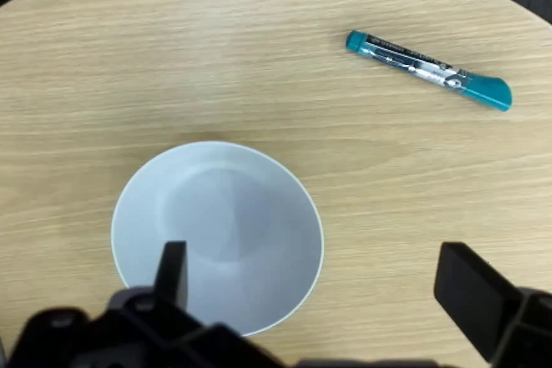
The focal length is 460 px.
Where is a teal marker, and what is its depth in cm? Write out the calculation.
Pixel: (487, 89)
Opposite edges: (347, 37), (512, 98)
Apparent span = sqrt((512 - 347)^2 + (98 - 37)^2) = 176 px
Real span: about 13.9 cm
Distance = focal length * real span / apparent span = 460 * 13.9 / 176 = 36.3 cm
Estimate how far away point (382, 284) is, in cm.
44.3
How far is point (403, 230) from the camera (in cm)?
42.3
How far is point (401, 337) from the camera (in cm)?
46.0
